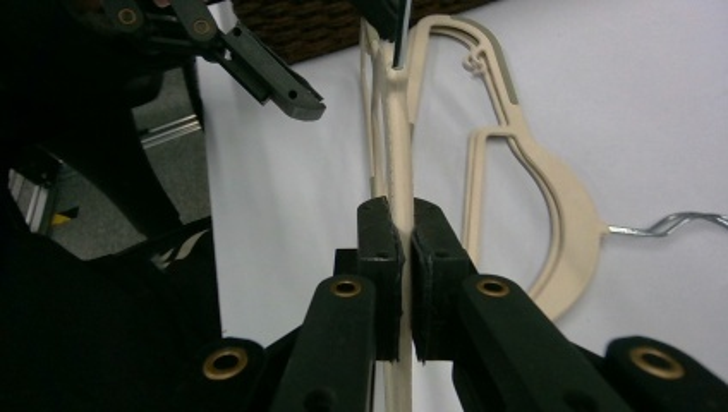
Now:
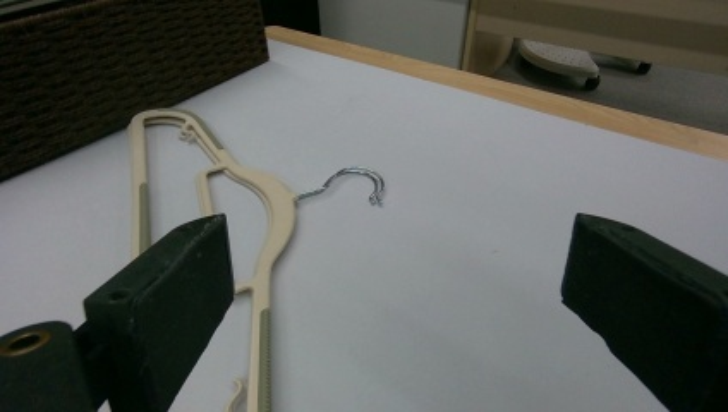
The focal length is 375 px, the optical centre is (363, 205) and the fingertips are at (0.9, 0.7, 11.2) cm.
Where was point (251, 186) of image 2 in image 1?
[541, 180]
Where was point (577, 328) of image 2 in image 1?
out of view
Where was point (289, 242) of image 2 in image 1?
[571, 307]
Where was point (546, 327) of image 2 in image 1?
out of view
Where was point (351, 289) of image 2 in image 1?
out of view
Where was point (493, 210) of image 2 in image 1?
out of view
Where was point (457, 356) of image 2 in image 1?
out of view
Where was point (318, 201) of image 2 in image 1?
[639, 248]
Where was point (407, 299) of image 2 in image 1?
out of view
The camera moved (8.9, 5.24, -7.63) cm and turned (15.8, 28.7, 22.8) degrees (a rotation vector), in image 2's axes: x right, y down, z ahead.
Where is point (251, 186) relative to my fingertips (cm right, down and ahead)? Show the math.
In image 1: (541, 180)
Lens distortion: small
Without the rotation = (541, 180) rotated by (-15.8, -28.7, -22.8) degrees = (344, 256)
Disparity in x = 344 - 251 = 93 px
Pixels from centre = 344 - 363 = -19 px
Depth = (focal length * move right - pixels from centre * move ahead) / disparity = (375 * 8.9 - (-19) * (-7.63)) / 93 = (3337.5 - 144.97) / 93 = 3192.53 / 93 = 34.3 cm
Right of the camera = (x - centre x) * depth / focal length = (251 - 363) * 34.3 / 375 = -10.2 cm
Down from the camera = (y - centre y) * depth / focal length = (186 - 205) * 34.3 / 375 = -1.7 cm
From the fingertips = (right, down, depth) - fingertips = (-10.2, -1.7, 34.3) - (0.9, 0.7, 11.2) = (-11.1, -2.4, 23.1) cm
Would closing now pinch that exact spot? no
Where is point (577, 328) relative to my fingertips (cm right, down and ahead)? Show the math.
In image 1: out of view, so can't triangulate
Depth: about 23.2 cm
Right of the camera: about 13.4 cm
Down from the camera: about 7.7 cm
From the fingertips = (right, down, depth) - fingertips = (13.4, 7.7, 23.2) - (0.9, 0.7, 11.2) = (12.5, 7.0, 12.0) cm
Would closing now pinch that exact spot? no
